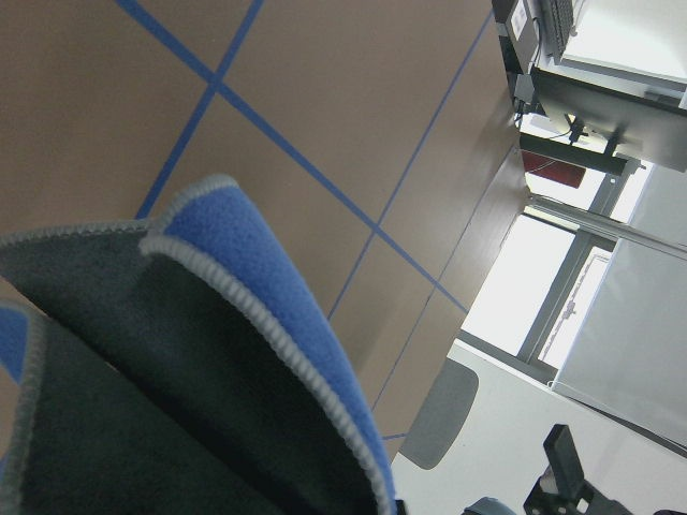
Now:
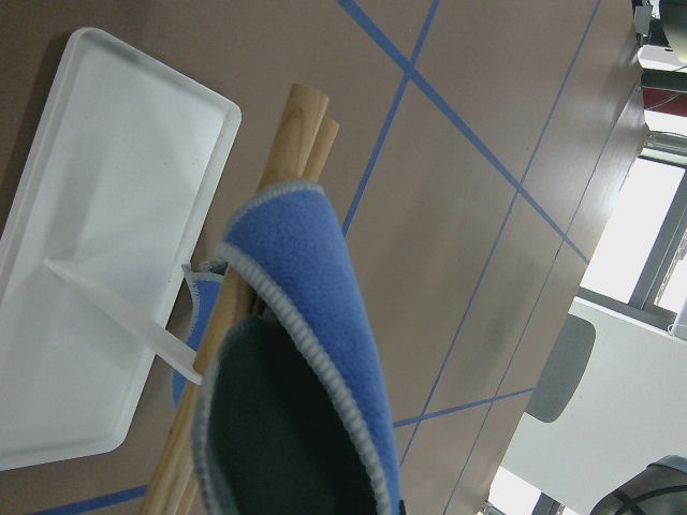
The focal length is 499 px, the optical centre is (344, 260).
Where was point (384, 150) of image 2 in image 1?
[184, 165]
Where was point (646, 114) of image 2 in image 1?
[527, 176]
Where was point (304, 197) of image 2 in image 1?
moved
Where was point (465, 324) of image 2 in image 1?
hidden
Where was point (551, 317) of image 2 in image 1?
[424, 362]
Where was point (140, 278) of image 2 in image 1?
out of view
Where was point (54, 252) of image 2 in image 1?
out of view
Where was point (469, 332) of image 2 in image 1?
hidden
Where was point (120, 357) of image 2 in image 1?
out of view
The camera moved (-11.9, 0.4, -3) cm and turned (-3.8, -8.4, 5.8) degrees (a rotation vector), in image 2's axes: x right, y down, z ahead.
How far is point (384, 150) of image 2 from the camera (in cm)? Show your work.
Same point in image 1: (184, 165)
Lens distortion: small
With the camera's turn undone = (184, 165) rotated by (3.8, 8.4, -5.8) degrees = (250, 147)
Shift in x = 250 - 384 = -134 px
Pixels from centre = 250 - 344 = -94 px
Depth = (focal length * move right - pixels from centre * move ahead) / shift = (499 * (-11.9) - (-94) * (-3)) / (-134) = (-5938.1 - 282) / (-134) = -6220.1 / (-134) = 46.4 cm
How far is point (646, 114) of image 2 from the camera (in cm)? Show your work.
Same point in image 1: (527, 176)
Lens distortion: small
With the camera's turn undone = (527, 176) rotated by (3.8, 8.4, -5.8) degrees = (607, 111)
Shift in x = 607 - 646 = -39 px
Pixels from centre = 607 - 344 = 263 px
Depth = (focal length * move right - pixels from centre * move ahead) / shift = (499 * (-11.9) - 263 * (-3)) / (-39) = (-5938.1 - (-789)) / (-39) = -5149.1 / (-39) = 132.0 cm
